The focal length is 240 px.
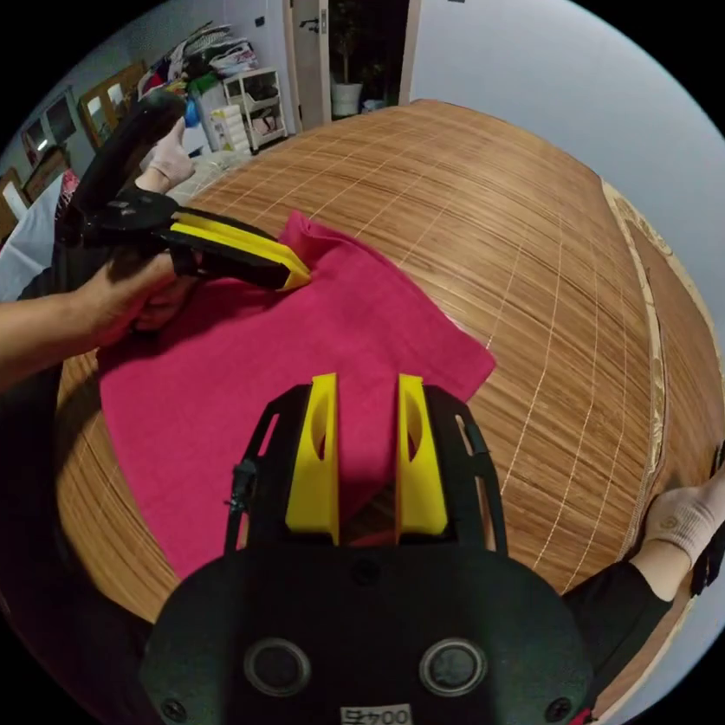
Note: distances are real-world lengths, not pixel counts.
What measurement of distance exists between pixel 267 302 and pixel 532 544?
1.194 ft

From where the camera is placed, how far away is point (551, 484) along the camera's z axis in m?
0.18

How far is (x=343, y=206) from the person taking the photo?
324 millimetres

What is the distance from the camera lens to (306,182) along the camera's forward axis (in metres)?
0.36

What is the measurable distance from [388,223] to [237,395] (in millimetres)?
288

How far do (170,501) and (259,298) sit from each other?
22.6cm

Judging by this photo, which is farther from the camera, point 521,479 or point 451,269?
point 451,269

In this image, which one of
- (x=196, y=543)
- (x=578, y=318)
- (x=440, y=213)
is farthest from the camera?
(x=440, y=213)

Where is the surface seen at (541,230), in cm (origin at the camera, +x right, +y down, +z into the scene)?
(31.2, -24.3, 32.6)

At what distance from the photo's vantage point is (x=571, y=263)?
0.30m

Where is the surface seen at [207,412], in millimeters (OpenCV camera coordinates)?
(-147, 44, 198)

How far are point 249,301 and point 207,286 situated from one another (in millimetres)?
69

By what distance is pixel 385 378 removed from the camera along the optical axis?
0.666 ft

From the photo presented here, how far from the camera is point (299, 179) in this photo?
362 mm

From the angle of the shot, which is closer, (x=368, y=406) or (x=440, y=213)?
(x=368, y=406)

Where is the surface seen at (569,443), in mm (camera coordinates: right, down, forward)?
(224, 80, 192)

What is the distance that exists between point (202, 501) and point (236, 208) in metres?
0.42

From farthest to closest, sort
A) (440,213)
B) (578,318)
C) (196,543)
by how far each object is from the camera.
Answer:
1. (440,213)
2. (578,318)
3. (196,543)

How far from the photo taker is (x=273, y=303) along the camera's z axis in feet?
0.78

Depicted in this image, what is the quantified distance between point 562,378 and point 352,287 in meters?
0.25

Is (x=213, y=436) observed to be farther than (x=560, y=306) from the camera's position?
No

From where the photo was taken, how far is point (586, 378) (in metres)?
0.22

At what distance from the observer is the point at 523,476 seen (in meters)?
0.18
